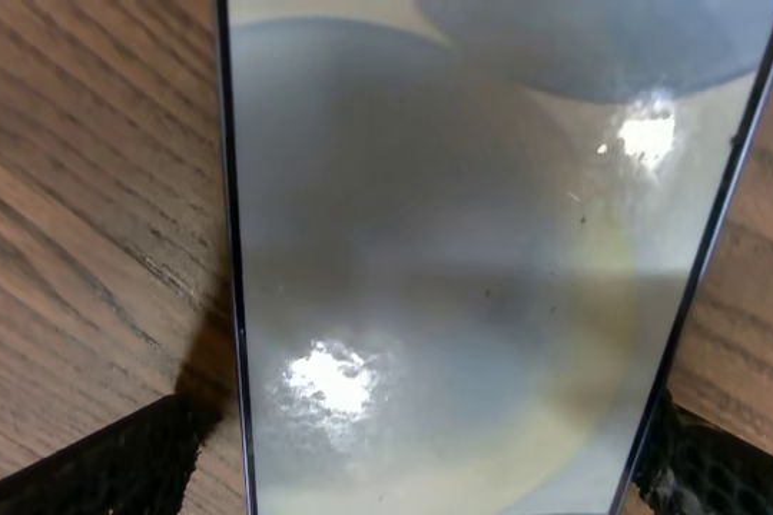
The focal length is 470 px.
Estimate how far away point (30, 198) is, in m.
0.082
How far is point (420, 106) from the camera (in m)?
0.074
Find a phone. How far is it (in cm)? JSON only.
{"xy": [487, 148], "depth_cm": 7.6}
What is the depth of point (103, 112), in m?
0.076
